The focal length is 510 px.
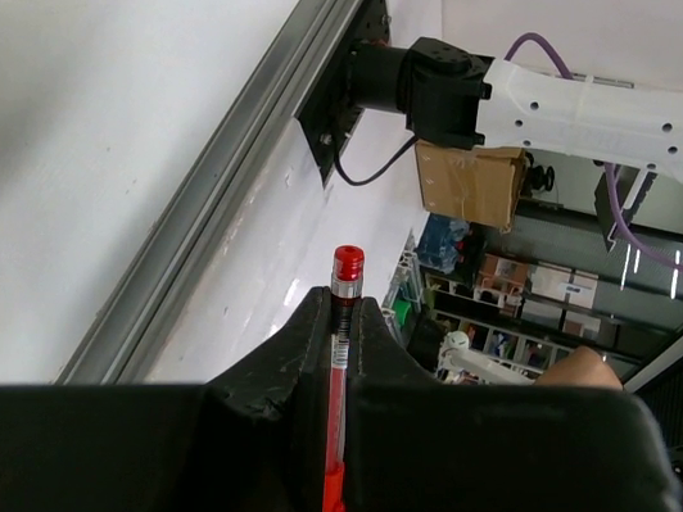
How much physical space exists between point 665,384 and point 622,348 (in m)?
0.46

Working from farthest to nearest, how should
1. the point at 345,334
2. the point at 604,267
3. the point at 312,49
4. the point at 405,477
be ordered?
1. the point at 604,267
2. the point at 312,49
3. the point at 345,334
4. the point at 405,477

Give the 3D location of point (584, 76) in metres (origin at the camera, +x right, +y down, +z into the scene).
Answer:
(0.363, -0.268, 0.726)

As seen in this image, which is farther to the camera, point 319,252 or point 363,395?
point 319,252

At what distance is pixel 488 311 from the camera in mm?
4843

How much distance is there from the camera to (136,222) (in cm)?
31.0

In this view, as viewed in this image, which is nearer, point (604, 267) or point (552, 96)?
point (552, 96)

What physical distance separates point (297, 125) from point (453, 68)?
14.5 centimetres

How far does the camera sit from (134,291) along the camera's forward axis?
0.33 metres

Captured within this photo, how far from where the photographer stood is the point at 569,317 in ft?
14.97

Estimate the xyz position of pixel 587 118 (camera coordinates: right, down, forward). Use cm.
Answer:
(20.0, -11.2, 39.8)

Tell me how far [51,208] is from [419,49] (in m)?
0.33

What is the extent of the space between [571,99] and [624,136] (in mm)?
52

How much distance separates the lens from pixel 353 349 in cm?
9.9

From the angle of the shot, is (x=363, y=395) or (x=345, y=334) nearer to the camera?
(x=363, y=395)

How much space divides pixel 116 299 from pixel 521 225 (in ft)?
15.05

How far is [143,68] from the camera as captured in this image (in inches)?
11.11

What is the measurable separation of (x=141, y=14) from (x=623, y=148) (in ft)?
1.20

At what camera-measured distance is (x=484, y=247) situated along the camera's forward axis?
4.67 meters

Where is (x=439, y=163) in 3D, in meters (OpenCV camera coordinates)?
(0.164, -0.153, 0.829)

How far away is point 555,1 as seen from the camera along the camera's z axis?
650 millimetres

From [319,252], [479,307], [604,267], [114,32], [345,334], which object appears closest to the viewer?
[345,334]

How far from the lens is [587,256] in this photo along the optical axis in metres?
4.39
